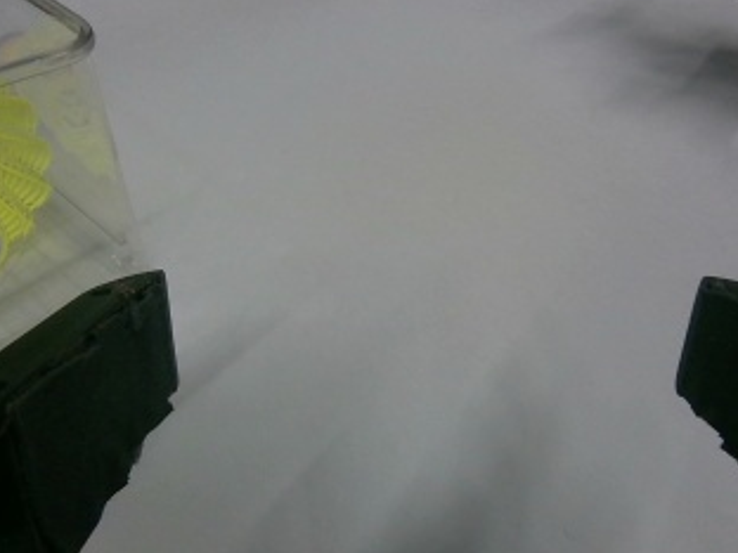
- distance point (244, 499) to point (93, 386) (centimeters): 6.9
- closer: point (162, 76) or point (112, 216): point (112, 216)
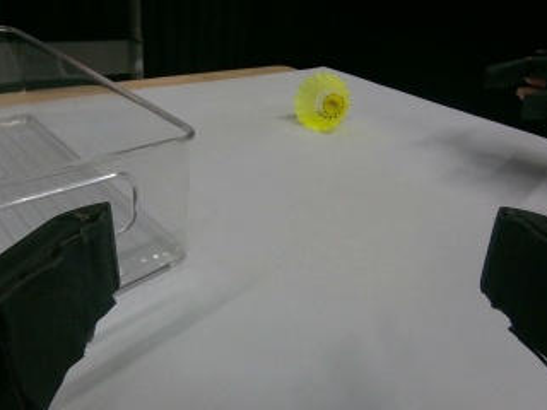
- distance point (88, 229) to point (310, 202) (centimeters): 21.8
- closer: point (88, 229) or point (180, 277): point (88, 229)
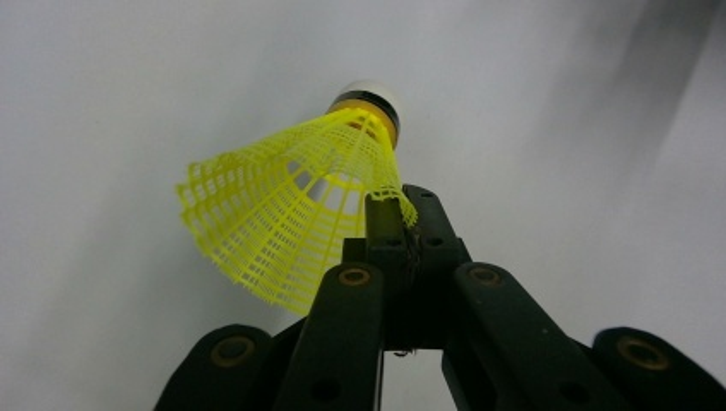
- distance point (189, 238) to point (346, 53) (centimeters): 12.7
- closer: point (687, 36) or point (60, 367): point (60, 367)
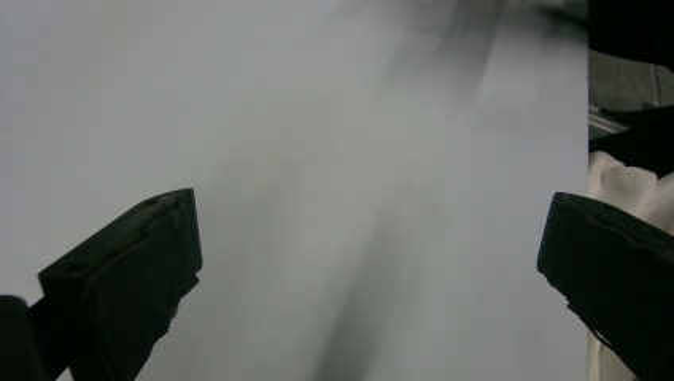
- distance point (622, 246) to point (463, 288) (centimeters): 12.2
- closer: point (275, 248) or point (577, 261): point (577, 261)
